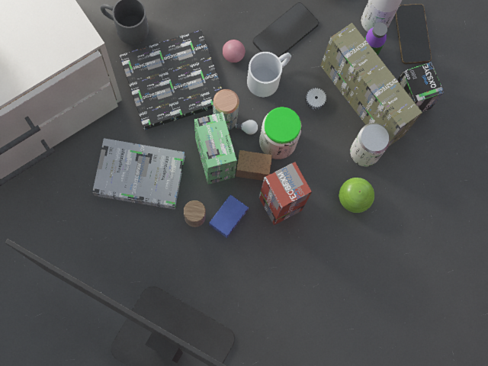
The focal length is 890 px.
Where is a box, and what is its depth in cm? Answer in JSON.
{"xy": [284, 193], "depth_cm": 172.7}
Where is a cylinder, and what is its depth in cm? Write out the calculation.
Pixel: (194, 213)
Endpoints: (194, 200), (194, 226)
Span in pixels = 226 - 200 = 26 px
Real span ≈ 5.6 cm
Depth = focal length × real span / span in pixels = 890 × 5.6 / 26 = 191.7 cm
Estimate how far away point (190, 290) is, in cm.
187.4
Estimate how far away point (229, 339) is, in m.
1.844
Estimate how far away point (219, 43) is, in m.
1.996
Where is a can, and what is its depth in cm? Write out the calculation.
Pixel: (226, 106)
Endpoints: (214, 109), (237, 110)
Span in pixels = √((237 - 214)² + (110 - 109)²) = 23 px
Real span ≈ 4.9 cm
Depth = focal length × real span / span in pixels = 890 × 4.9 / 23 = 189.6 cm
